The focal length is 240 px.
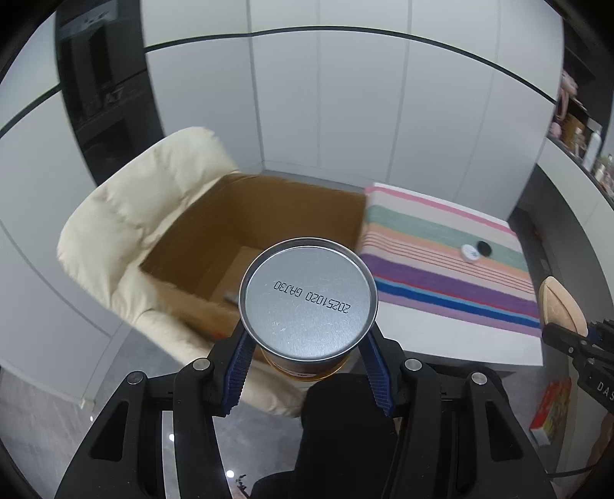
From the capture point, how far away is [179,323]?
377 millimetres

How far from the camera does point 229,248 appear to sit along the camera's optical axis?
0.562m

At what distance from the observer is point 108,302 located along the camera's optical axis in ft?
1.072

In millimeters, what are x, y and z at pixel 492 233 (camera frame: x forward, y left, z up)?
(591, -611, 87)

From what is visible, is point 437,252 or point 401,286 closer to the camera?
point 401,286

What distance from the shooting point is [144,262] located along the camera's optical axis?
29.8cm

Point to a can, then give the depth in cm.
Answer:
(307,299), 9.2 cm

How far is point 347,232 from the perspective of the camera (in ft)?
1.554

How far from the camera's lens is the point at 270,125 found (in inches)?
54.62

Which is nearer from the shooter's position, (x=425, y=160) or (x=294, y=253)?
(x=294, y=253)

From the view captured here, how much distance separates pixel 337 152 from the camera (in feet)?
4.522

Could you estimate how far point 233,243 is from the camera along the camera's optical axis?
57.4cm

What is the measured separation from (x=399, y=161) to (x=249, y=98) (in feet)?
3.317

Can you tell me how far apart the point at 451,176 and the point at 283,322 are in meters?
1.504

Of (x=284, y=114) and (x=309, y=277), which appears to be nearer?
(x=309, y=277)

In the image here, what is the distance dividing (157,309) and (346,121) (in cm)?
132.5

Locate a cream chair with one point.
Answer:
[127,215]

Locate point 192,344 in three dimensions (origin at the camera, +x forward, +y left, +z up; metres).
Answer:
(0.335, 0.184, -0.137)

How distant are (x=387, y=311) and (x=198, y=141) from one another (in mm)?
608

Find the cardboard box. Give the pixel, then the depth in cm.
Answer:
[246, 245], 61.1 cm
